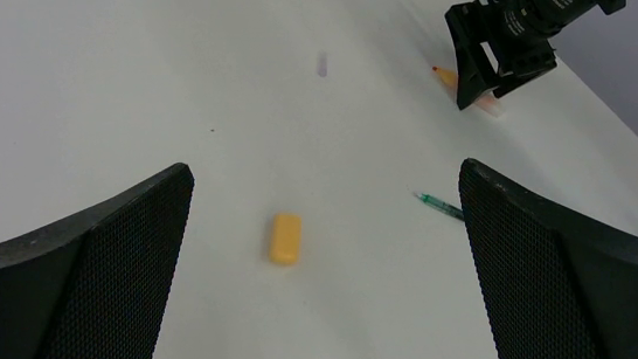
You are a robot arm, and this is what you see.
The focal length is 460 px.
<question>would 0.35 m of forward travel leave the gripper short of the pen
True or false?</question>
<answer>false</answer>
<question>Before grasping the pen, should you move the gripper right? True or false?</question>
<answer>true</answer>
